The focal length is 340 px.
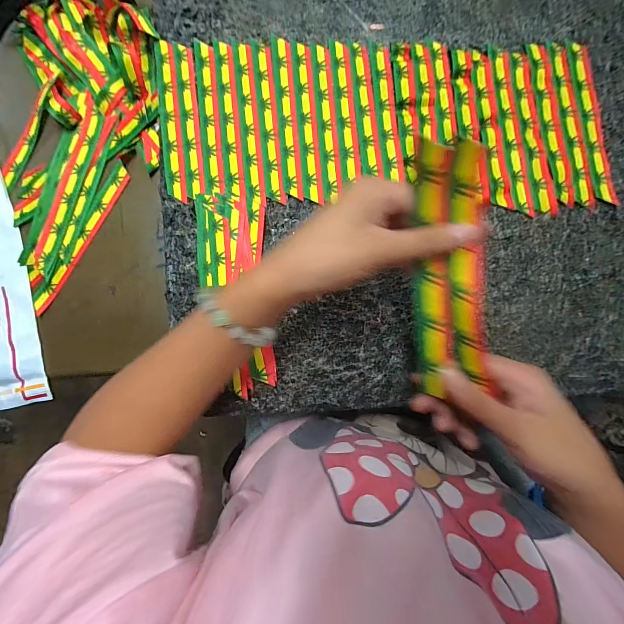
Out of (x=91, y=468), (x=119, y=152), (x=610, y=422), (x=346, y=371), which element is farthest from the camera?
(x=610, y=422)

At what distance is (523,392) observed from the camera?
231mm

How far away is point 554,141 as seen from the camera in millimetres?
335

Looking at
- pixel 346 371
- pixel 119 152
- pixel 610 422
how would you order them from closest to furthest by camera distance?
1. pixel 346 371
2. pixel 119 152
3. pixel 610 422

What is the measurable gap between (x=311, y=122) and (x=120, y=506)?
35.8 cm

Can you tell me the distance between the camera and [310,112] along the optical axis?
13.64 inches

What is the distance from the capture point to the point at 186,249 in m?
0.339

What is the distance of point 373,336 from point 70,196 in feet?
1.133

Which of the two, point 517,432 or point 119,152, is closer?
point 517,432

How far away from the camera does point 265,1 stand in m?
0.365

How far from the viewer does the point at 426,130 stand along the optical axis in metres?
0.339

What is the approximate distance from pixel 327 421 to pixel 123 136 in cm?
36.9

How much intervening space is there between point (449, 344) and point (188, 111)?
341 millimetres

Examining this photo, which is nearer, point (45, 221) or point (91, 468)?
point (91, 468)

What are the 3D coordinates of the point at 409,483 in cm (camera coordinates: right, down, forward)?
(6.8, 12.0, 23.6)

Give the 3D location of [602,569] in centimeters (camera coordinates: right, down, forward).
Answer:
(17.4, 15.4, 20.2)

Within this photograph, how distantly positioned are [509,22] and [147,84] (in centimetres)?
38.7

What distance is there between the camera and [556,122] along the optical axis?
336mm

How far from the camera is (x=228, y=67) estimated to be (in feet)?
1.158

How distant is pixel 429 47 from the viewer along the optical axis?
34.8 centimetres

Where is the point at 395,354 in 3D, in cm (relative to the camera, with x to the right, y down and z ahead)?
(8.1, 4.1, 32.5)

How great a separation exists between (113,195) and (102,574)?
1.100 feet

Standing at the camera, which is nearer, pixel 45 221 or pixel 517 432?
pixel 517 432
